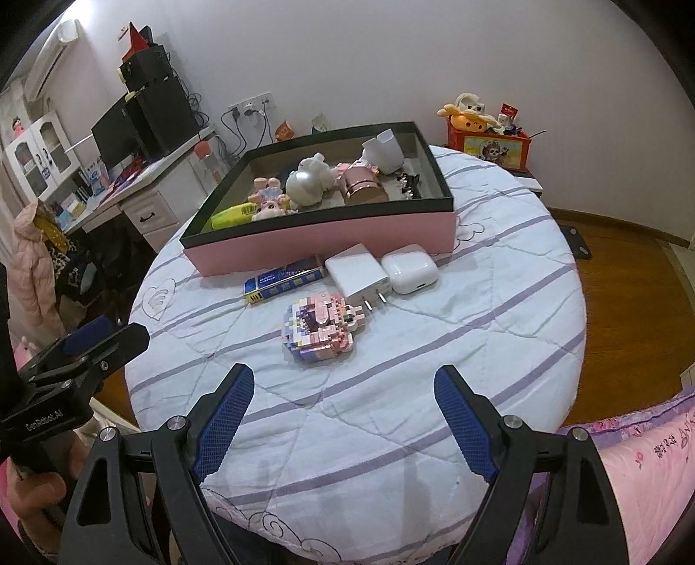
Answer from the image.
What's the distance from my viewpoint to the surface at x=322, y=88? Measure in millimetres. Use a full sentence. The surface at x=322, y=88 sits 923 millimetres from the camera.
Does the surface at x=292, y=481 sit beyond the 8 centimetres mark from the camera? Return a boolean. True
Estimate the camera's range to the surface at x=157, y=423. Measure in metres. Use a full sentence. The surface at x=157, y=423 sits 0.185 metres from the camera.
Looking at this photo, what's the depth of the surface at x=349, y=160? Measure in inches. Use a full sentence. From the viewpoint of this photo, the surface at x=349, y=160 is 15.3 inches away.
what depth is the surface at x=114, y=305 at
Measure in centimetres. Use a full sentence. The distance from the camera to the surface at x=114, y=305 is 143.1 centimetres.
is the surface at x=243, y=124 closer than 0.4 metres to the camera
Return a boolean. False
